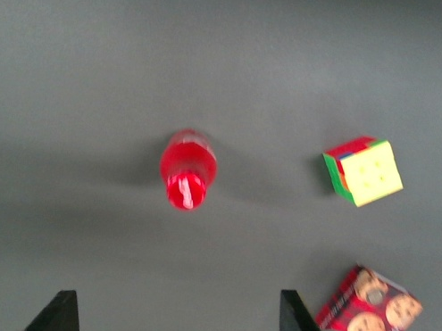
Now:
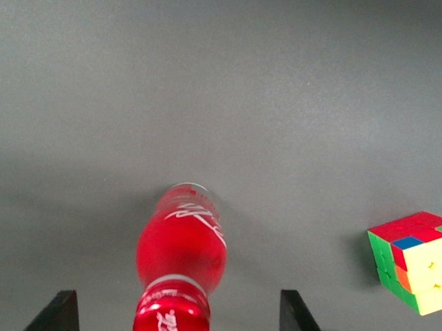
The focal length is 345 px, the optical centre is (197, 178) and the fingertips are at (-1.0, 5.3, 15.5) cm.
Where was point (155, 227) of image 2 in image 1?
[170, 150]
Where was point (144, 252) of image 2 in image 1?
[164, 165]
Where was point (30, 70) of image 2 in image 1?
[66, 53]
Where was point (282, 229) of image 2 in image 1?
[260, 156]
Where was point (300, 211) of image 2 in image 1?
[272, 141]
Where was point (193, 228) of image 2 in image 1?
[194, 148]
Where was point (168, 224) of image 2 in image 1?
[178, 147]
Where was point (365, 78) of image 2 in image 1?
[314, 40]
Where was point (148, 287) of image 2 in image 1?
[170, 176]
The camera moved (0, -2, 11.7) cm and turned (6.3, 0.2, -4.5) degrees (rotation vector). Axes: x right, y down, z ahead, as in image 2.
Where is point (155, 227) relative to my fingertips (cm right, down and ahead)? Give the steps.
Match in image 1: (170, 150)
Lens distortion: small
With the camera's turn undone = (170, 150) rotated by (-6.3, -0.2, 4.5) degrees = (170, 186)
Disparity in y = 186 − 227 = -41 px
Pixels from centre = 186 − 178 = 8 px
Depth = (focal length × move down − pixels from centre × move ahead) / disparity = (345 × (-2) − 8 × 11.7) / (-41) = (-690 − 93.6) / (-41) = -783.6 / (-41) = 19.1 cm
Right of the camera = (x − centre x) × depth / focal length = (155 − 197) × 19.1 / 345 = -2.3 cm
Down from the camera = (y − centre y) × depth / focal length = (227 − 178) × 19.1 / 345 = 2.7 cm
Offset = (right, down, depth) − fingertips = (-2.3, 2.7, 19.1) − (-1.0, 5.3, 15.5) = (-1.3, -2.6, 3.6) cm
If I closed now, would that point be between the fingertips? no
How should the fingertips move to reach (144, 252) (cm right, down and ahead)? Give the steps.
Match in image 1: (164, 165)
Lens distortion: small
With the camera's turn undone = (164, 165) rotated by (-6.3, -0.2, 4.5) degrees = (162, 200)
Disparity in y = 200 − 252 = -52 px
Pixels from centre = 200 − 178 = 22 px
Depth = (focal length × move down − pixels from centre × move ahead) / disparity = (345 × (-2) − 22 × 11.7) / (-52) = (-690 − 257.4) / (-52) = -947.4 / (-52) = 18.2 cm
Right of the camera = (x − centre x) × depth / focal length = (144 − 197) × 18.2 / 345 = -2.8 cm
Down from the camera = (y − centre y) × depth / focal length = (252 − 178) × 18.2 / 345 = 3.9 cm
Offset = (right, down, depth) − fingertips = (-2.8, 3.9, 18.2) − (-1.0, 5.3, 15.5) = (-1.8, -1.4, 2.7) cm
If I closed now, would that point be between the fingertips? no
